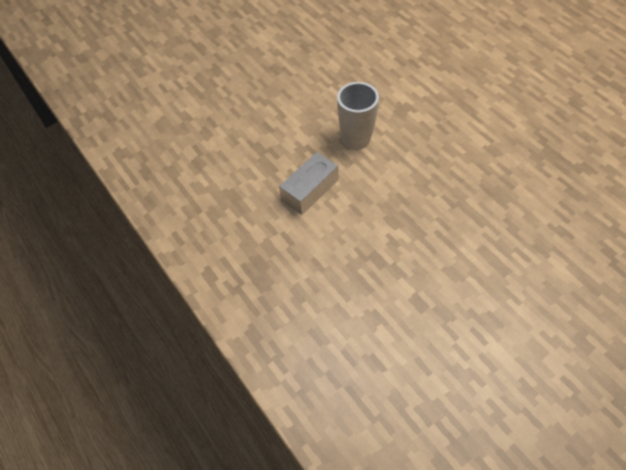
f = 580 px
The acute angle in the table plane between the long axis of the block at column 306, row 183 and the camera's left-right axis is 49°.
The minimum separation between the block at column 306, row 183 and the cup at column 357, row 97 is 5.4 centimeters.
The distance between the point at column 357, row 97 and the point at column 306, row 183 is 16.3 centimeters.
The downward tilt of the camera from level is 58°.
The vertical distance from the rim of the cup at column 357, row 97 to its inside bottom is 9.2 centimeters.
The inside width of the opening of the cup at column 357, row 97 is 5.4 centimeters.
